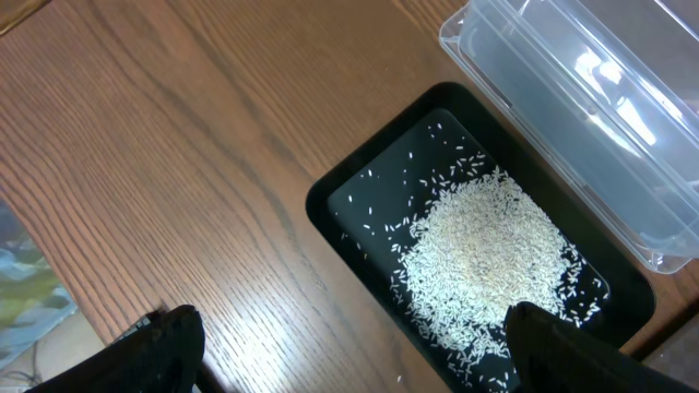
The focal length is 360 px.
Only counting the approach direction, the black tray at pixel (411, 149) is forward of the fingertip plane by 26.9 centimeters.
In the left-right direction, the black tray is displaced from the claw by 5.9 centimeters to the right.
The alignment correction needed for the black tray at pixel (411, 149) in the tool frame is 5.9 centimeters to the right and 4.1 centimeters down.
